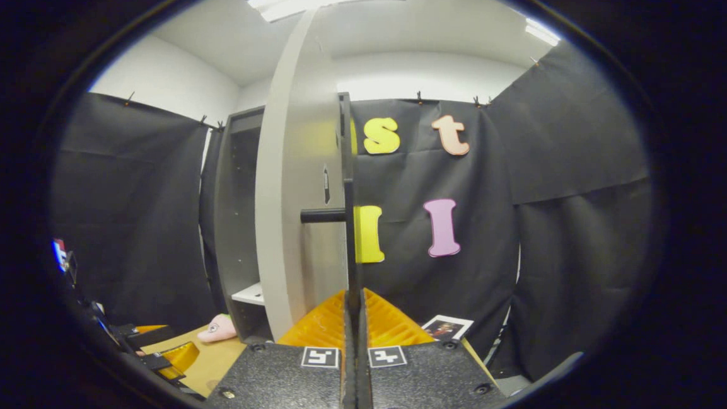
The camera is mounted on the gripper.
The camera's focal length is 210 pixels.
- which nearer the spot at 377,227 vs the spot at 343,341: the spot at 343,341
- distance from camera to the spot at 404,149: 969 millimetres
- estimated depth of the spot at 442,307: 770 millimetres
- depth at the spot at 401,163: 956 millimetres
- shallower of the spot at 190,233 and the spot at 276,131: the spot at 276,131
